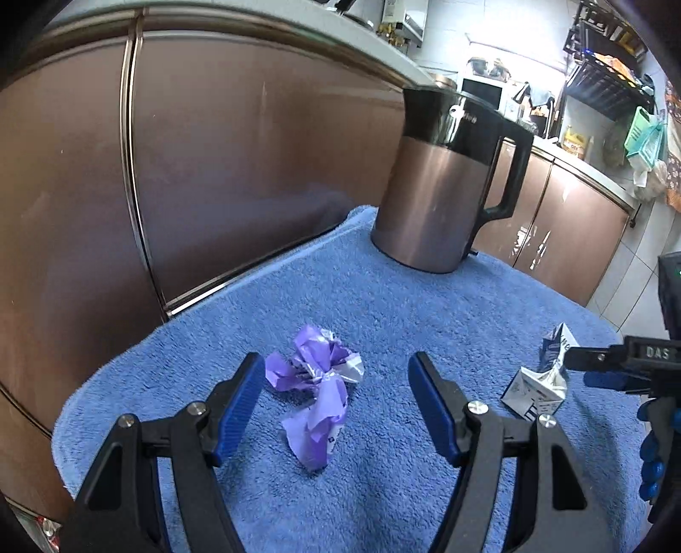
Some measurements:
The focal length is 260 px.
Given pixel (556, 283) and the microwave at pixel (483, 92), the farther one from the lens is the microwave at pixel (483, 92).
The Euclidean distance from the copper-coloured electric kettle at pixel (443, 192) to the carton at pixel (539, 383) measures 0.238 m.
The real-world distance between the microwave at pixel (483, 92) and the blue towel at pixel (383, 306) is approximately 1.651 m.
